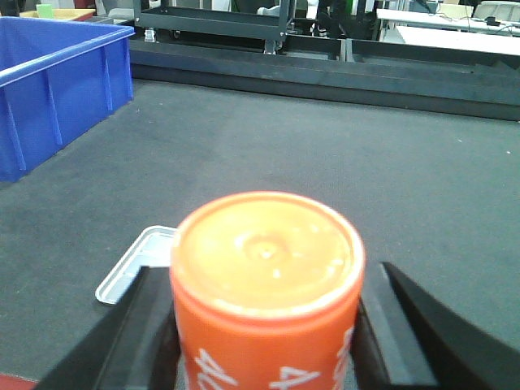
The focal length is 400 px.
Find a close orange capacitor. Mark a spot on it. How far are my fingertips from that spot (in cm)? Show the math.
Where the fingertips would meet: at (260, 281), depth ≈ 12.0 cm
Close orange capacitor: at (267, 277), depth ≈ 8.4 cm
Ahead = object depth - fingertip depth = 8.4 - 12.0 = -3.6 cm
Right of the fingertips ≈ 0.1 cm
Down from the fingertips ≈ -1.0 cm
Straight-line distance = √(ahead² + right² + down²) = √((-3.6)² + 0.1² + (-1.0)²) = 3.7 cm
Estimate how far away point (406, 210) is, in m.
0.656
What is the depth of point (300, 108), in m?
1.038
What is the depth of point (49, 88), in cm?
70.0
